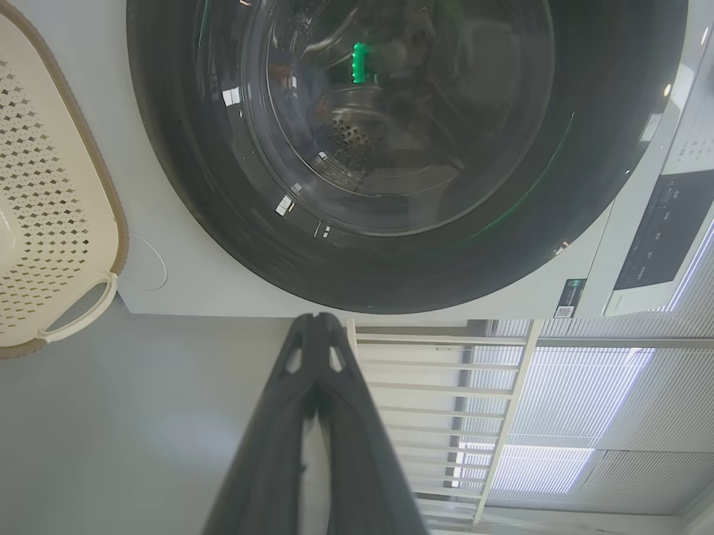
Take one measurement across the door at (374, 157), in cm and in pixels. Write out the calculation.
True size ≈ 45.2 cm
Edges: (157, 157), (640, 157)
Size in the image = 640 - 157 = 483 px
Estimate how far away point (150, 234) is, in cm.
48.6
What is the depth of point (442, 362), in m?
1.770
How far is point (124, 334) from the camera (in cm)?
60.5
